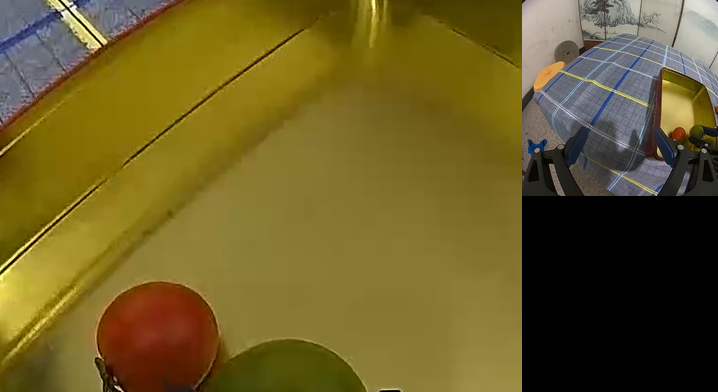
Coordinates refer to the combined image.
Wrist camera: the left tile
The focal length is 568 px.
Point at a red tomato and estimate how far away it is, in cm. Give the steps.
Position in the image: (159, 341)
Opposite edges: (102, 368), (212, 311)
Apparent size = sqrt((212 - 102)**2 + (368 - 311)**2) = 124 px
True size ~ 3.1 cm
Depth = focal length * true size / apparent size = 568 * 3.1 / 124 = 14.2 cm
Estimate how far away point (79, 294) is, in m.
0.17
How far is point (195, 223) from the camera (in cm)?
17.9
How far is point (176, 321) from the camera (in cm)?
13.6
